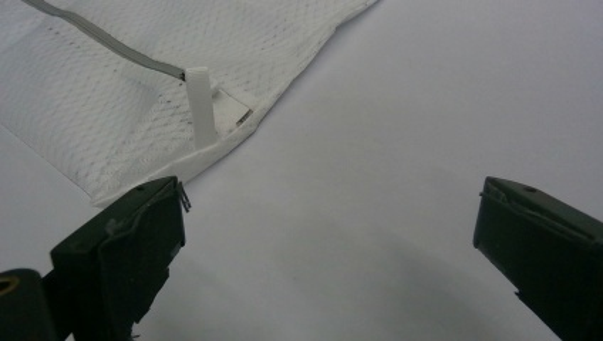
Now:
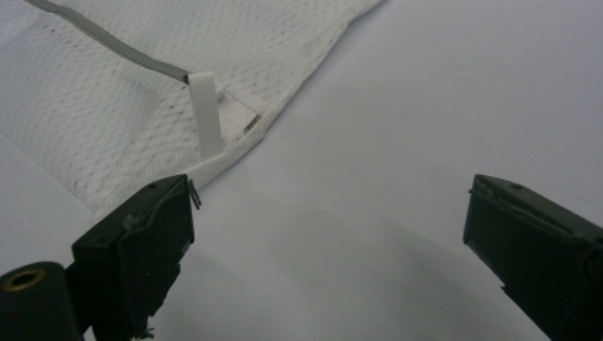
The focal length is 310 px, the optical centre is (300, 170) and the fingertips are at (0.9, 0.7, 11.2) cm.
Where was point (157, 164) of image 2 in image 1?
[154, 151]
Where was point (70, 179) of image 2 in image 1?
[71, 169]
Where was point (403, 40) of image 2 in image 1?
[388, 43]
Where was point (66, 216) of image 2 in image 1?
[66, 203]
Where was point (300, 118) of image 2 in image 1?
[291, 114]
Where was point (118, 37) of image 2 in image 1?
[119, 39]
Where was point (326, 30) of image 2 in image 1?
[315, 33]
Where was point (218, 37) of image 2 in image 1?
[214, 40]
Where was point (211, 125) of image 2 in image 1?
[205, 117]
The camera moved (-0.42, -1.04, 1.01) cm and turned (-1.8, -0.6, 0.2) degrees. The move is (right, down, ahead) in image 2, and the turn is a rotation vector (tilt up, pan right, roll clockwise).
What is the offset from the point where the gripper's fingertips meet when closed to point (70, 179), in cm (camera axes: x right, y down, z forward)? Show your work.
In image 1: (71, 169)
Lens distortion: small
With the camera's turn undone = (71, 169) rotated by (1.8, 0.6, -0.2) degrees = (76, 160)
Parallax in y = 160 − 179 = -19 px
Pixels from centre = 160 − 170 = -10 px
Depth = (focal length × move down − pixels from centre × move ahead) / parallax = (310 × (-1.04) − (-10) × 1.01) / (-19) = (-322.4 − (-10.1)) / (-19) = -312.3 / (-19) = 16.4 cm
Right of the camera = (x − centre x) × depth / focal length = (70 − 300) × 16.4 / 310 = -12.2 cm
Down from the camera = (y − centre y) × depth / focal length = (179 − 170) × 16.4 / 310 = 0.5 cm
Offset = (right, down, depth) − fingertips = (-12.2, 0.5, 16.4) − (0.9, 0.7, 11.2) = (-13.1, -0.2, 5.2) cm
Between the fingers? no
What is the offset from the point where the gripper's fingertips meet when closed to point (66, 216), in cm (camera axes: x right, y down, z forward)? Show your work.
In image 1: (66, 203)
Lens distortion: small
With the camera's turn undone = (66, 203) rotated by (1.8, 0.6, -0.2) degrees = (72, 194)
Parallax in y = 194 − 216 = -22 px
Pixels from centre = 194 − 170 = 24 px
Depth = (focal length × move down − pixels from centre × move ahead) / parallax = (310 × (-1.04) − 24 × 1.01) / (-22) = (-322.4 − 24.24) / (-22) = -346.64 / (-22) = 15.8 cm
Right of the camera ≈ -12.1 cm
Down from the camera ≈ 2.4 cm
Offset = (right, down, depth) − fingertips = (-12.1, 2.4, 15.8) − (0.9, 0.7, 11.2) = (-13.0, 1.7, 4.6) cm
Between the fingers? no
